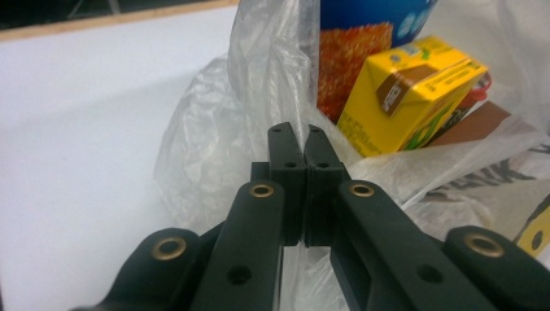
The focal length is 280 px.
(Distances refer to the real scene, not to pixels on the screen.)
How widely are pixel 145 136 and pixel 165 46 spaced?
13.8 centimetres

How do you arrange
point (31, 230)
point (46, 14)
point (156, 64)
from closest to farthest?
point (31, 230), point (156, 64), point (46, 14)

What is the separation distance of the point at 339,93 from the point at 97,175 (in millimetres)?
182

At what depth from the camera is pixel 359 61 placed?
185 millimetres

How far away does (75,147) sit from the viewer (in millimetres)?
211

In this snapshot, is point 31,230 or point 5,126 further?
point 5,126

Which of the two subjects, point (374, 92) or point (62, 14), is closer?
point (374, 92)

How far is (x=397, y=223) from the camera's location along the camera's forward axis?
63 mm

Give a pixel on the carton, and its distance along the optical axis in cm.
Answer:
(407, 83), 13.2 cm

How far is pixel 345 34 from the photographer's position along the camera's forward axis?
166 mm

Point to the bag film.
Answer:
[208, 149]

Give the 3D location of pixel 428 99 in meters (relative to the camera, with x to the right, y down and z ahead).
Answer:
(0.071, -0.026, 0.129)

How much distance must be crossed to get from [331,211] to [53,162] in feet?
0.69

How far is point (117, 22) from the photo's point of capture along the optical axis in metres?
0.33

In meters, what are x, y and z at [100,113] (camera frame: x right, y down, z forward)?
(-0.147, -0.036, 0.236)

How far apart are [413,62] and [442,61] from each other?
2.1cm

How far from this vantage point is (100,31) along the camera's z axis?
310 mm

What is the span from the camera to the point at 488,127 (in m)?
0.20

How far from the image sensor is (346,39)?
169mm
